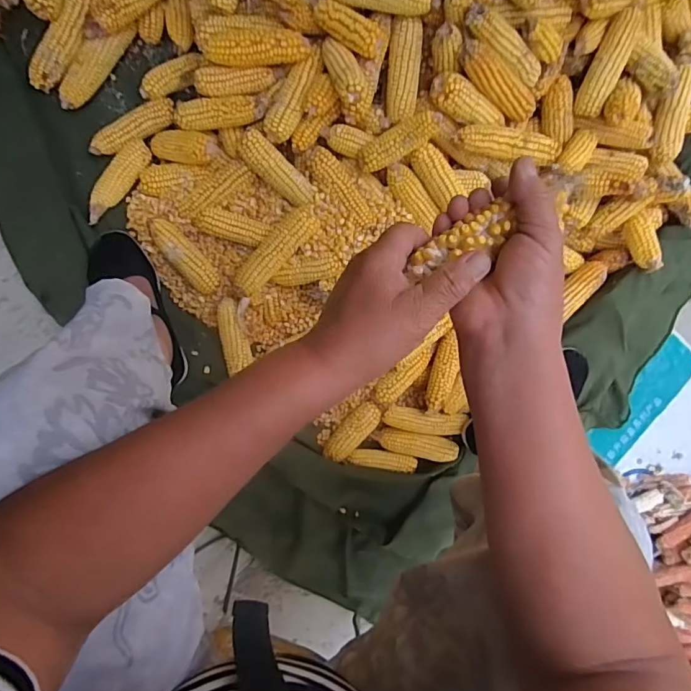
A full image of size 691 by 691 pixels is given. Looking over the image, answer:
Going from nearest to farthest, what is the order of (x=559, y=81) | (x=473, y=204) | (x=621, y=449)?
(x=473, y=204)
(x=559, y=81)
(x=621, y=449)

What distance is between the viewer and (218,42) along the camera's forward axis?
2.132 ft

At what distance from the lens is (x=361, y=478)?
831mm

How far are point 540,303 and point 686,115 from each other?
0.69 metres

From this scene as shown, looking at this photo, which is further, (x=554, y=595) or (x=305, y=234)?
(x=305, y=234)

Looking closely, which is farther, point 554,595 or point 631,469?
point 631,469

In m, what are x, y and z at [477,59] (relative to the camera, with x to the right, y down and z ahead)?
(0.178, -0.385, 0.651)

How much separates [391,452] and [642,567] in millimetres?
536

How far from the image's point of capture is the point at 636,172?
0.74 m

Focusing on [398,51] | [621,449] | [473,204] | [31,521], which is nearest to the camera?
[31,521]

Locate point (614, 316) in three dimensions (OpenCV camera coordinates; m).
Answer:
(0.447, -0.048, 0.797)

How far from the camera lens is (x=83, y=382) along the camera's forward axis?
1.057ft

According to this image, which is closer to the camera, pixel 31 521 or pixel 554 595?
pixel 31 521

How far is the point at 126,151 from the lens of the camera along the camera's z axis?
729mm

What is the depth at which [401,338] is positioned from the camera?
30.4 cm

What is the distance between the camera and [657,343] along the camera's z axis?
0.90m

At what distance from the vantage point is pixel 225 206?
0.74 m

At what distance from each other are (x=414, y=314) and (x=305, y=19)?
1.886 feet

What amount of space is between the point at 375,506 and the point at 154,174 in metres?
0.65

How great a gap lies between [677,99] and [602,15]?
0.577 feet

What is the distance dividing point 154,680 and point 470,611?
244mm

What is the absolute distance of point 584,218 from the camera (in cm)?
79.6

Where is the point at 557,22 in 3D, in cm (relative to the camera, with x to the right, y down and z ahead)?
(31.5, -47.9, 71.6)
